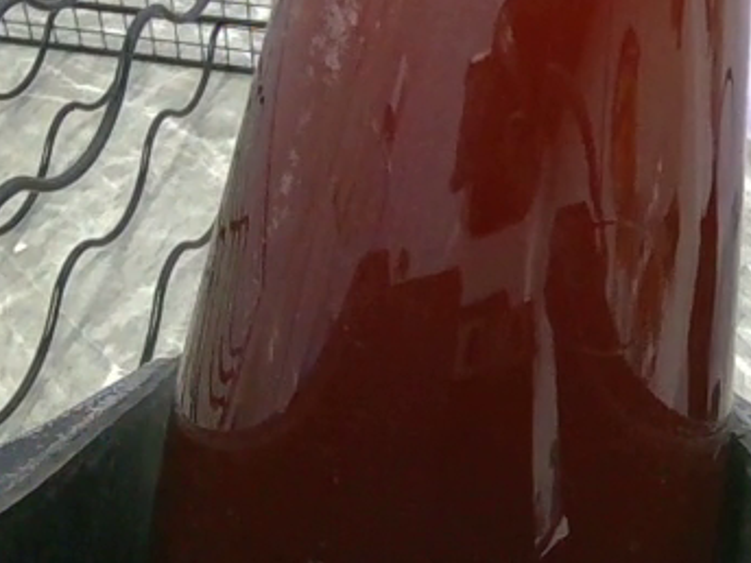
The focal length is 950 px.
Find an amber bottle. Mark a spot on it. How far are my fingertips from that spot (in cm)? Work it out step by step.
Where the fingertips would meet: pixel (437, 387), depth ≈ 14.9 cm
Amber bottle: pixel (442, 465), depth ≈ 9.1 cm
Ahead = object depth - fingertip depth = 9.1 - 14.9 = -5.8 cm
Right of the fingertips ≈ 0.3 cm
Down from the fingertips ≈ 0.1 cm
Straight-line distance = √(ahead² + right² + down²) = √((-5.8)² + 0.3² + 0.1²) = 5.8 cm
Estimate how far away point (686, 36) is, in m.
0.096
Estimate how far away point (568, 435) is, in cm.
9.2
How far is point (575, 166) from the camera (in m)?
0.091
